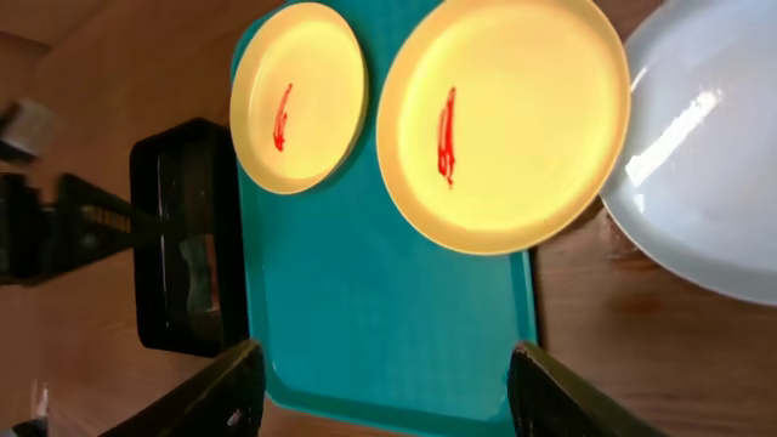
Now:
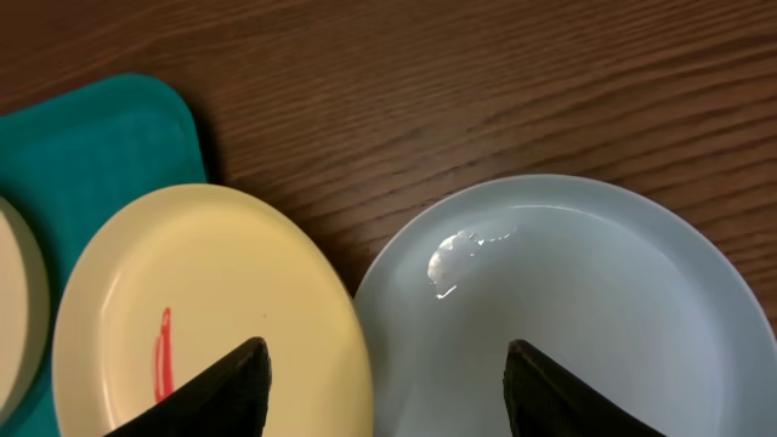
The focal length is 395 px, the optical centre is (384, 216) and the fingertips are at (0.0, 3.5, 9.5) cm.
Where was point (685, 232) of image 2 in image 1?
out of view
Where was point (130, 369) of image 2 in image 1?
[421, 132]
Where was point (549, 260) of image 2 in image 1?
out of view
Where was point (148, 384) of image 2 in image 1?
[434, 142]
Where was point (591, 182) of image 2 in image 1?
out of view
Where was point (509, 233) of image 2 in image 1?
out of view
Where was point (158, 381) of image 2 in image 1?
[441, 140]
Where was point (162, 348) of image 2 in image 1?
[446, 117]
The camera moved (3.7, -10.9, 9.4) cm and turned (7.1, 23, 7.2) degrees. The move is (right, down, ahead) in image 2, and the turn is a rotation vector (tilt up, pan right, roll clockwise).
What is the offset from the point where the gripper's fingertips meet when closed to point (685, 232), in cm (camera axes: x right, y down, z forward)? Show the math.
Same point in image 1: out of view, so can't triangulate
Depth by eye ≈ 16.6 cm
Right of the camera ≈ 12.8 cm
Down from the camera ≈ 0.7 cm
Offset = (right, down, depth) − fingertips = (12.8, 0.7, 16.6) − (0.0, 3.5, 9.5) = (12.8, -2.8, 7.1) cm
Between the fingers? no
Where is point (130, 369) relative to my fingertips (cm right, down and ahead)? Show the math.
Same point in image 1: (421, 132)
Lens distortion: small
Corrected for the turn = (421, 132) rotated by (-7.1, -23, -7.2) degrees = (251, 186)
Shift in y = 186 − 369 = -183 px
Pixels from centre = 186 − 216 = -30 px
Depth = (focal length × move down − pixels from centre × move ahead) / shift = (395 × (-10.9) − (-30) × 9.4) / (-183) = (-4305.5 − (-282)) / (-183) = -4023.5 / (-183) = 22.0 cm
Right of the camera ≈ -14.4 cm
Down from the camera ≈ 8.6 cm
Offset = (right, down, depth) − fingertips = (-14.4, 8.6, 22.0) − (0.0, 3.5, 9.5) = (-14.4, 5.1, 12.5) cm
Between the fingers? no
